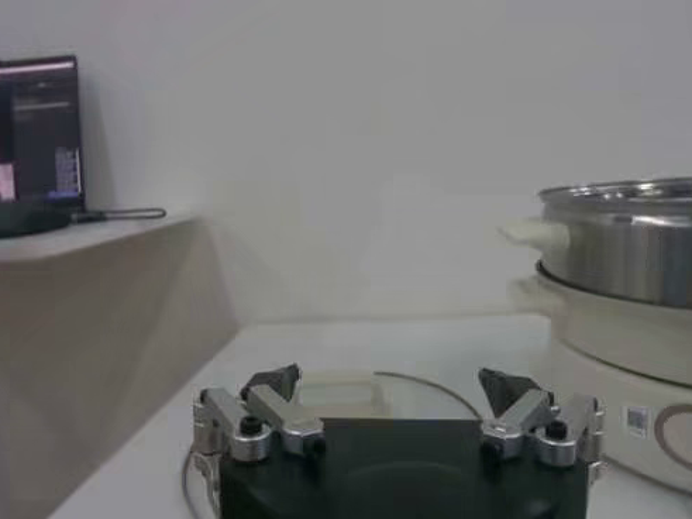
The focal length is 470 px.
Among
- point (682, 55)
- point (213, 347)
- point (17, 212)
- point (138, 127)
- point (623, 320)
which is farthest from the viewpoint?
point (213, 347)

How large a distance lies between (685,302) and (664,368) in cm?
5.3

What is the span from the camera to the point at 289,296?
2.643 feet

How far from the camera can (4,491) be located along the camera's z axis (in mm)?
988

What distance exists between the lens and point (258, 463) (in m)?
0.145

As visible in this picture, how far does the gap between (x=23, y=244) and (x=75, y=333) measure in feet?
1.520

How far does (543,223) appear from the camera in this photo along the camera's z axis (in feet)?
1.255

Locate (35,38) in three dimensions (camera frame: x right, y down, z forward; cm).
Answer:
(-50.6, -36.0, 78.3)

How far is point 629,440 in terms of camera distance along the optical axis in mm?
341

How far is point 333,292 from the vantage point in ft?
2.596

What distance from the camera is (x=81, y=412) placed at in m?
0.918

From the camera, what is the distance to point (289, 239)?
0.786 metres

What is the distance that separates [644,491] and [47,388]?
0.994 m

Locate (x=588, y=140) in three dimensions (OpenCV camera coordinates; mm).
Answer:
(369, -181, 682)

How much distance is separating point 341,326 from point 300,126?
328 mm

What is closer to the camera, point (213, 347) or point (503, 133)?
point (503, 133)

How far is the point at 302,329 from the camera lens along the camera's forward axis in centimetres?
76.2

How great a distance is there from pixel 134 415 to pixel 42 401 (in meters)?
0.190

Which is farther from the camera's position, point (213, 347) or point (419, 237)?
point (213, 347)

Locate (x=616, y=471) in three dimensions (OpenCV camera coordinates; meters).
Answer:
(0.222, 0.174, 0.364)

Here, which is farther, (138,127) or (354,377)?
(138,127)

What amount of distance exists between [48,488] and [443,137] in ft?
3.391

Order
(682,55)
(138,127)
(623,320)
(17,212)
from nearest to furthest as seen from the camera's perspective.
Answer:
1. (623,320)
2. (17,212)
3. (682,55)
4. (138,127)
